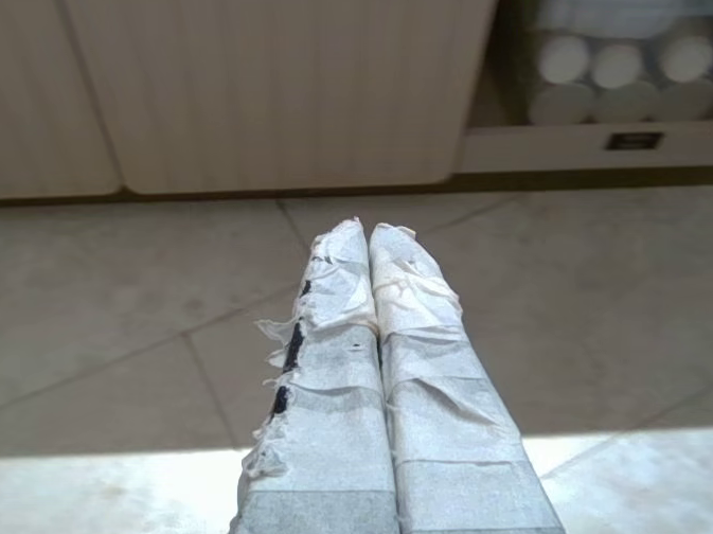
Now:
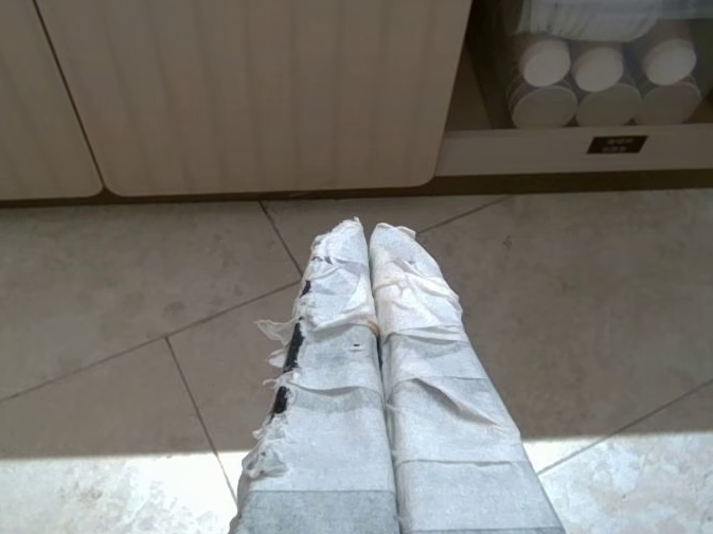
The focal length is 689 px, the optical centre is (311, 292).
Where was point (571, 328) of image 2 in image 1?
[589, 325]
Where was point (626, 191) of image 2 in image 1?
[641, 187]
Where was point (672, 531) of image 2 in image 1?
[694, 525]
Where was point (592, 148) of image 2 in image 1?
[609, 145]
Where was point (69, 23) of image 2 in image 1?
[93, 21]
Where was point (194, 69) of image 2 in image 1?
[216, 66]
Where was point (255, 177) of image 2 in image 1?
[274, 174]
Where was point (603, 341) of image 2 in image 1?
[621, 337]
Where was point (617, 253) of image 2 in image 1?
[633, 250]
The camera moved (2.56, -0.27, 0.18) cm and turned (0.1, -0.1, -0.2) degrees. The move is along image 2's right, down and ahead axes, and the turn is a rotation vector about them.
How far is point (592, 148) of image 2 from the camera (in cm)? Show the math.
In image 1: (609, 145)
Lens distortion: small
Without the rotation = (609, 145) rotated by (-0.1, 0.1, 0.2) degrees = (611, 147)
Parallax in x = 611 - 592 = 19 px
Pixels from centre = 611 - 311 = 300 px
Depth = (focal length * move right - pixels from centre * move ahead) / parallax = (689 * 2.56 - 300 * 0.18) / 19 = (1763.84 - 54) / 19 = 1709.84 / 19 = 90.0 cm
